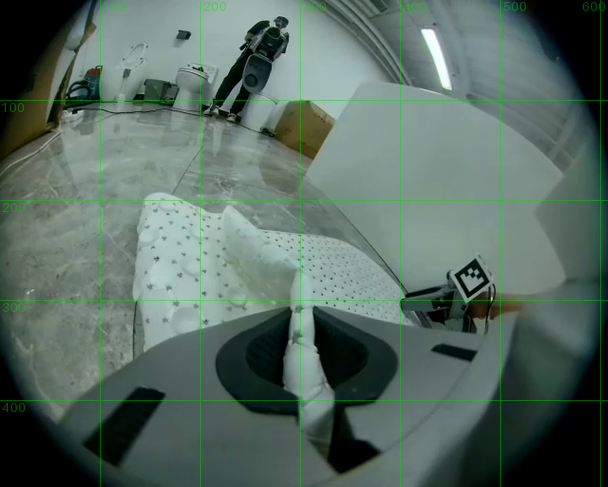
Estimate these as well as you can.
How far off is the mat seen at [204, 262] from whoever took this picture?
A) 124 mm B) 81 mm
A
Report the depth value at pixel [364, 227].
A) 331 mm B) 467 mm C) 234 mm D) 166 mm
B
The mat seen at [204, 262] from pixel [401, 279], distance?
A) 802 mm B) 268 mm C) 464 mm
C
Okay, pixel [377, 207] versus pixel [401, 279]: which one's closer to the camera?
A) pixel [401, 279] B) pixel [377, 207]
A
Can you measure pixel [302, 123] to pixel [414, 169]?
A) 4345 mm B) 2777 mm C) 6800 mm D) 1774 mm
D
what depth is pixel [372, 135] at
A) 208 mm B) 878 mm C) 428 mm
C
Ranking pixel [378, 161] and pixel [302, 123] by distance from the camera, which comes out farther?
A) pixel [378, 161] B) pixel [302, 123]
B
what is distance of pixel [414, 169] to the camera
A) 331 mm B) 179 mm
A
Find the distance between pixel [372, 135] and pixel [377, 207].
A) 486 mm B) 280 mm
B
